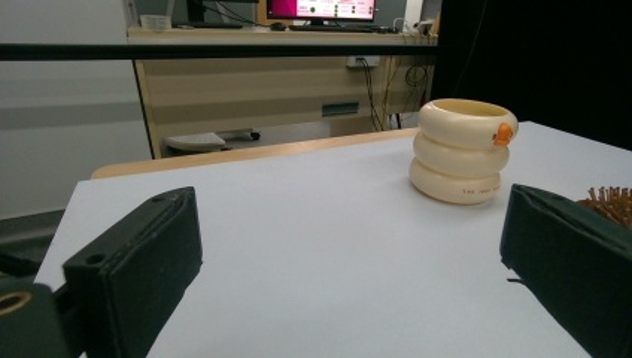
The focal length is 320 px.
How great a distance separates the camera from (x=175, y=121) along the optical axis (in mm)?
1377

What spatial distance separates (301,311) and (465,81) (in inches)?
59.23

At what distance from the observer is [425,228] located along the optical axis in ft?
1.04

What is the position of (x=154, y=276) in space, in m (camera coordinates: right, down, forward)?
(-0.035, 0.021, 0.069)

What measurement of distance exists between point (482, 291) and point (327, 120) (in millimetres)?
1485

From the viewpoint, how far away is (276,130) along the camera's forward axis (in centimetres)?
239.8

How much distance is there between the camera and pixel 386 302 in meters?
0.23

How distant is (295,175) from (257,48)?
2.677 ft

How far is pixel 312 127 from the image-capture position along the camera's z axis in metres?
2.40

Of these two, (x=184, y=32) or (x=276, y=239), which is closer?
(x=276, y=239)

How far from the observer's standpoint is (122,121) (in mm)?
1260

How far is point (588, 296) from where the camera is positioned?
6.5 cm

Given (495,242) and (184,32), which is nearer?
(495,242)

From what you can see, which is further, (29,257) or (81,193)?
(29,257)

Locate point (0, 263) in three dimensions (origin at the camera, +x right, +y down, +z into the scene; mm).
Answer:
(-944, 251, 963)

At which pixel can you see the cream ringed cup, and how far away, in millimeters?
(464, 149), 330 millimeters

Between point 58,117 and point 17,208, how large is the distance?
0.41m

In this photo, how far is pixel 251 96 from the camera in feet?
4.79
